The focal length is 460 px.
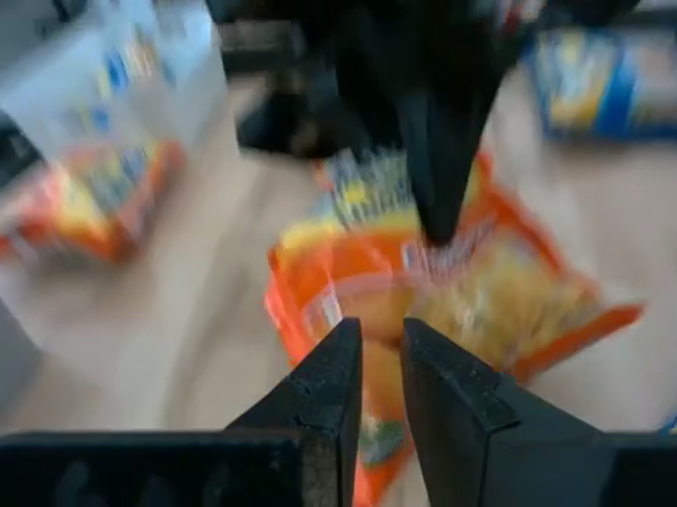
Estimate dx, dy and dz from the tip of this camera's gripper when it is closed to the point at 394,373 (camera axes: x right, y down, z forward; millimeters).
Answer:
(7, 17, 30)

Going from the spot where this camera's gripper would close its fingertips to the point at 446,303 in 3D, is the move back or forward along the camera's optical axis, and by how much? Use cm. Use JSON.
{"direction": "forward", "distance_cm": 4.4}

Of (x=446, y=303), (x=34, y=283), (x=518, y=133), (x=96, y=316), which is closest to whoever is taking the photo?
(x=446, y=303)

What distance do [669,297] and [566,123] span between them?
5.80 inches

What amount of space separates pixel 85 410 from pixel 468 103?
9.33 inches

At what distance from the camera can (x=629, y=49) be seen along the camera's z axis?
36.6 centimetres

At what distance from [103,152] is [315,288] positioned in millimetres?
281

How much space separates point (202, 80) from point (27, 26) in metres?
4.908

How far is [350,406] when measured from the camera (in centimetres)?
7.0

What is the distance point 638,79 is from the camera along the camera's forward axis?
33.2 cm

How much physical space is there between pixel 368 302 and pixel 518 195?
0.663 feet

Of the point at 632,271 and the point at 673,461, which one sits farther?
the point at 632,271

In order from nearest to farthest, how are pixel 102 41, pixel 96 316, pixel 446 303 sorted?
pixel 446 303, pixel 96 316, pixel 102 41

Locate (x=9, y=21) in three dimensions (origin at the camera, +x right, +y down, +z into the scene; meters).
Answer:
(-3.066, -2.160, 4.236)

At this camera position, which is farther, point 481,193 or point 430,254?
point 481,193

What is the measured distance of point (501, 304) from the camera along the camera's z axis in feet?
0.533

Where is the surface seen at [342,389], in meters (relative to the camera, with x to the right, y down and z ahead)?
(0.001, 0.021, 0.070)

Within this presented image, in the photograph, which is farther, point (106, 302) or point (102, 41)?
point (102, 41)

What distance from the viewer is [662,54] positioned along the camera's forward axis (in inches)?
14.30

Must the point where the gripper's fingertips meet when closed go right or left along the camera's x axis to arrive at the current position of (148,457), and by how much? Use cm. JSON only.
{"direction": "left", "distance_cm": 2.5}

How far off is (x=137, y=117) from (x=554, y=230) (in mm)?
312

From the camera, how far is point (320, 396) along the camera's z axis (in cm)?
6.8

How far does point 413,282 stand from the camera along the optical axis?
0.499 ft

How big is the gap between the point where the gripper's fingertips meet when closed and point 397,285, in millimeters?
42

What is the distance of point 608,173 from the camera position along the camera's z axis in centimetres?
30.8

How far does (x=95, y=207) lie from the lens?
0.297 meters

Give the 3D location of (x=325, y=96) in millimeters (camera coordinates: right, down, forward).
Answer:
(-6, -65, 191)
